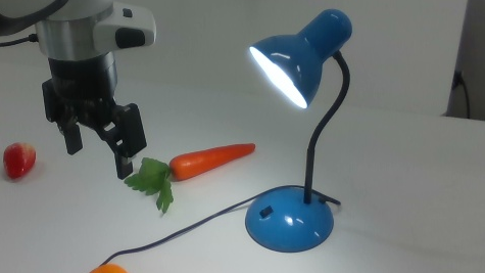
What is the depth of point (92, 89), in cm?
69.0
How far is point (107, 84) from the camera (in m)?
0.700
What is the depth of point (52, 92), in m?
0.768
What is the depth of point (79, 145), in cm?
81.5
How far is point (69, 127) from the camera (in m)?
0.792
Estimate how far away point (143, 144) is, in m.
0.727
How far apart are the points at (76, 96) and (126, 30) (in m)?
0.097
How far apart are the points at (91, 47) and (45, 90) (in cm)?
13.9
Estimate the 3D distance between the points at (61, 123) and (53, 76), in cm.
9.9
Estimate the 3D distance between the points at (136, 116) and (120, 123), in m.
0.021
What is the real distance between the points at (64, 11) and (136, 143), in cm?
18.0
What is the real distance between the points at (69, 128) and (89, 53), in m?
0.162
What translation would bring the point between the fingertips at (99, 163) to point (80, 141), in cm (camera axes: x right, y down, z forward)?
-2.8, -2.6, 2.4
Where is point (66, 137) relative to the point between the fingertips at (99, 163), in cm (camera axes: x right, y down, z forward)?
-4.2, -3.2, 0.2
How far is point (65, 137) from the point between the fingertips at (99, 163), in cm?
5.4
